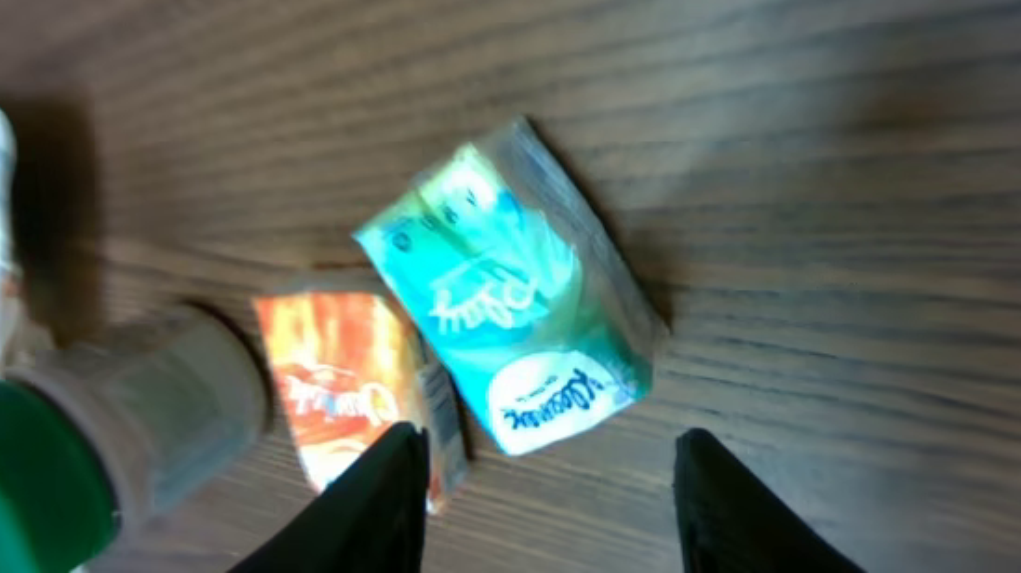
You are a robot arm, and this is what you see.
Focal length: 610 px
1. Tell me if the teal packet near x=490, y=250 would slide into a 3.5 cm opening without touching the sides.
No
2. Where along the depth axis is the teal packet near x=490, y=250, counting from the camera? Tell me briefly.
It's roughly 13.6 cm from the lens.
